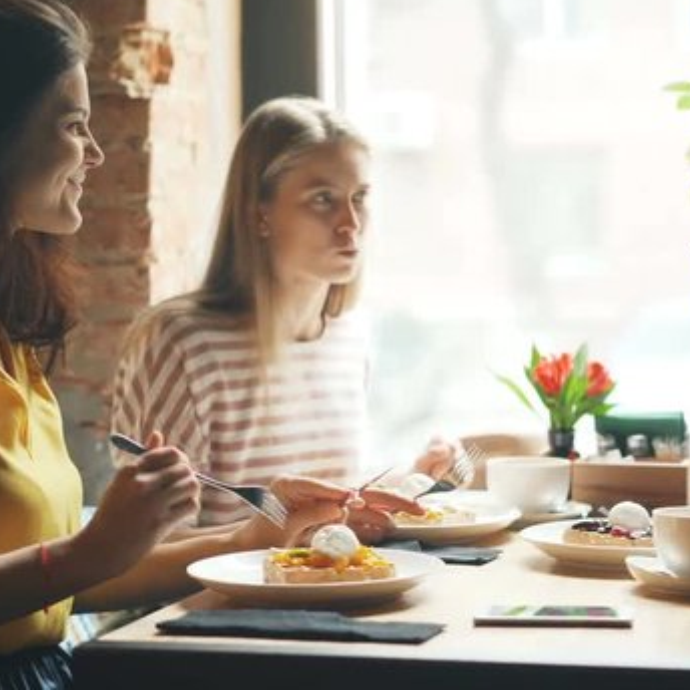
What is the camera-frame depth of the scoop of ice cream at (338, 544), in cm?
153.5
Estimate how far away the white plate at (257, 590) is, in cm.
147.8
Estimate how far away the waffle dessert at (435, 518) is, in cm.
190.0
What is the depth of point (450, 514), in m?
1.868
